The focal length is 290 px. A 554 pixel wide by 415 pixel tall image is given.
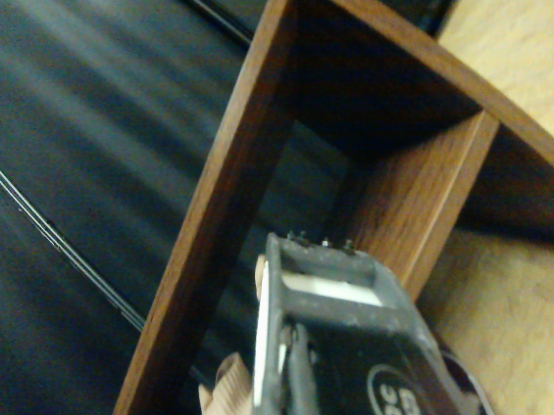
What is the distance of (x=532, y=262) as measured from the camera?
9.49 inches

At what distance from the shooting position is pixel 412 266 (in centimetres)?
16.8

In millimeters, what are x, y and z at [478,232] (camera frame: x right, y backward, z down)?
(200, -308, 24)

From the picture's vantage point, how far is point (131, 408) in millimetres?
226

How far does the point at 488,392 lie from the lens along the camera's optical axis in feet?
0.74

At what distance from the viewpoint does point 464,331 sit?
0.27 m

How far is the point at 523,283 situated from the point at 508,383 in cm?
7.3

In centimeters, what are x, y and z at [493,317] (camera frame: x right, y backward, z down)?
(17.1, -25.0, 8.7)

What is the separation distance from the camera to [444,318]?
296 millimetres

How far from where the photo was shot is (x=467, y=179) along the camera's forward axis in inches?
6.34

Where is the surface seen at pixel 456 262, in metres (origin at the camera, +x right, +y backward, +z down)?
(0.183, -0.318, 0.056)

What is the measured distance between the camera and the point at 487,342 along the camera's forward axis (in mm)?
244

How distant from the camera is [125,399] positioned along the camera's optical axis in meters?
0.22

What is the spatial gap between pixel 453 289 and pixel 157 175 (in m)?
0.51
